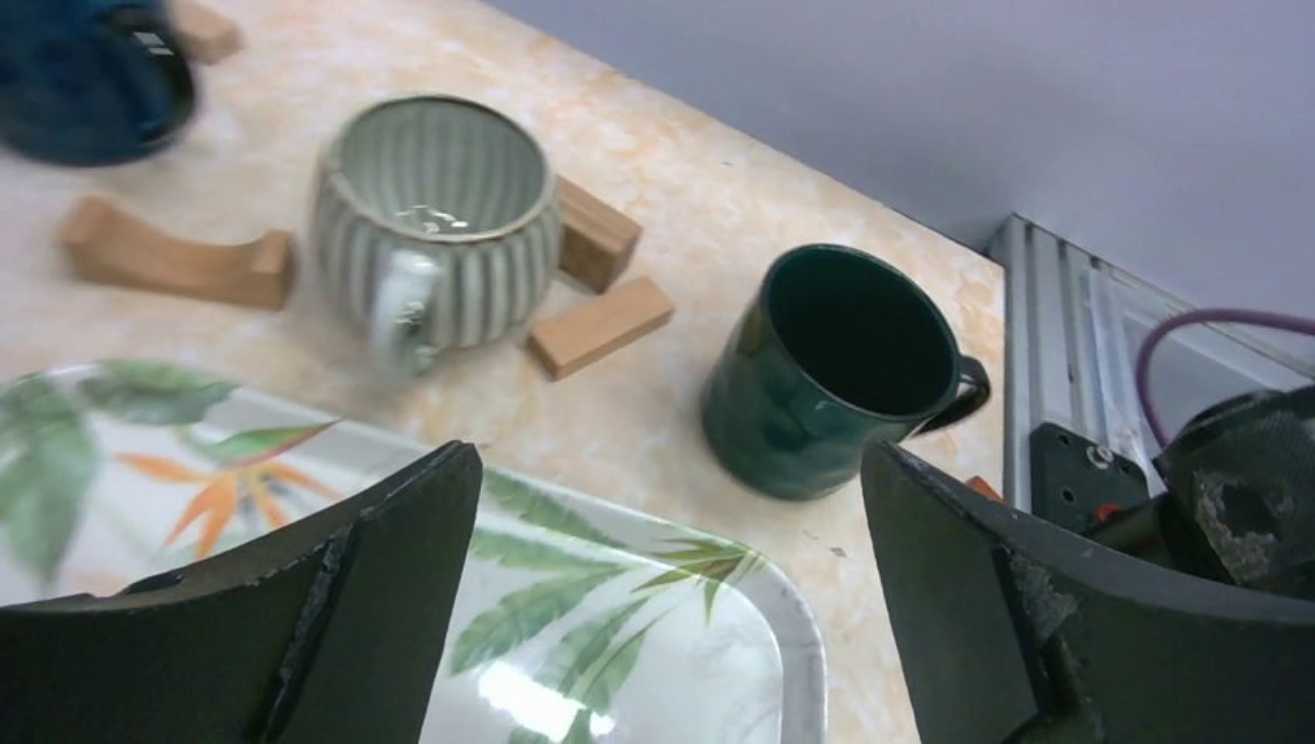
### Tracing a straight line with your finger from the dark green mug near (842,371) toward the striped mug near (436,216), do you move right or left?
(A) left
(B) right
A

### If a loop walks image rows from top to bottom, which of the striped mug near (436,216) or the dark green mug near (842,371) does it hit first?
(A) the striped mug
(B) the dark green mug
A

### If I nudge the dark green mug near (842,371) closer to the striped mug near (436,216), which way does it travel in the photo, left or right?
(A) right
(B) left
B

